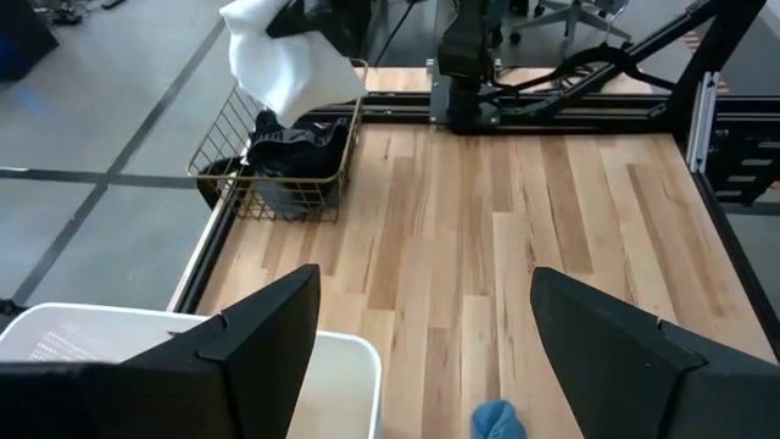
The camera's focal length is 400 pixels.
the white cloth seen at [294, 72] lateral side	Left
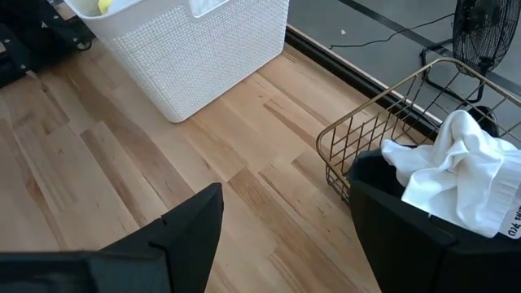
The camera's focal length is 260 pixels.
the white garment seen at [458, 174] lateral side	Right
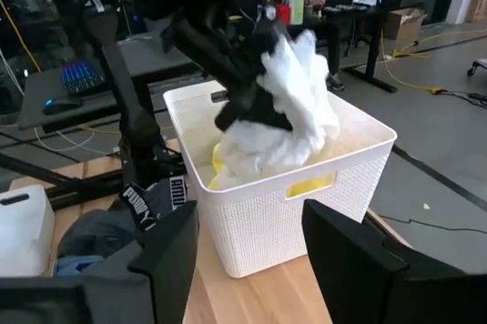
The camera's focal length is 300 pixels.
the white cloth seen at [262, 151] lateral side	Right
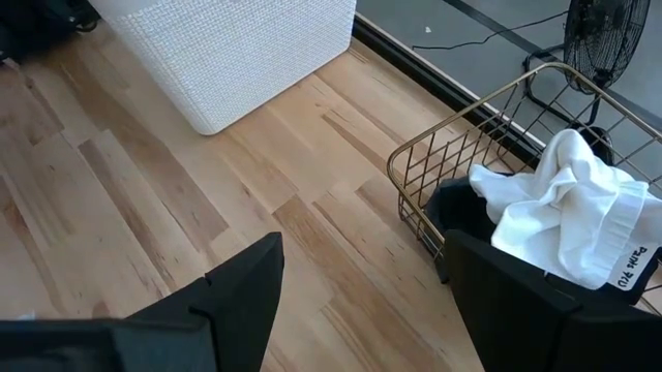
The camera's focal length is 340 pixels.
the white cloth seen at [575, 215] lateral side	Right
